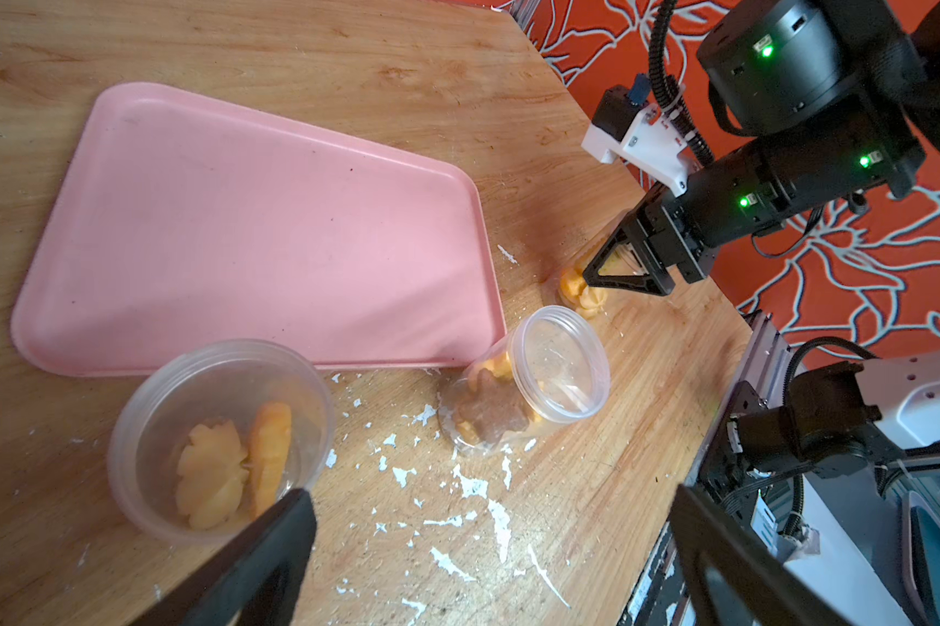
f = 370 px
Alignment to the tray near [242, 219], two components please: lateral and vertical.
19.0 cm to the left, 1.1 cm up
Tell me whether the jaws would still fall short of the tray near [242, 219] once pushed 9.8 cm along their axis. Return a boolean.
True
